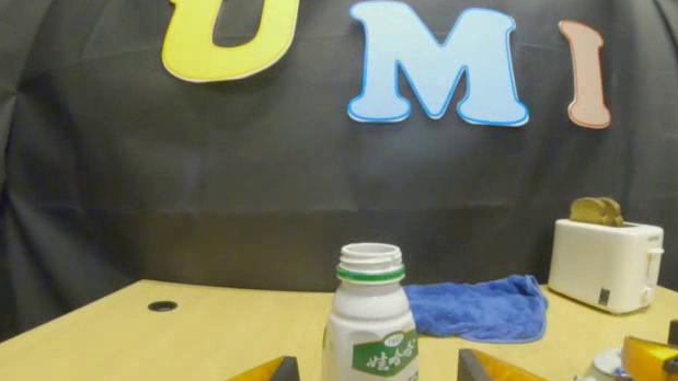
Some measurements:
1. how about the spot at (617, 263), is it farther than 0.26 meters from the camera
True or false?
True.
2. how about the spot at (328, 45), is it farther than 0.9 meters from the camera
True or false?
False.
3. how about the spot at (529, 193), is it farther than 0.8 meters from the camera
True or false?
False.
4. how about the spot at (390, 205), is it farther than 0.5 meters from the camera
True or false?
True.
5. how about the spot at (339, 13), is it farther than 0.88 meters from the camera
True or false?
False.
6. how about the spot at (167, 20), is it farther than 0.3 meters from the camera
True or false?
True.
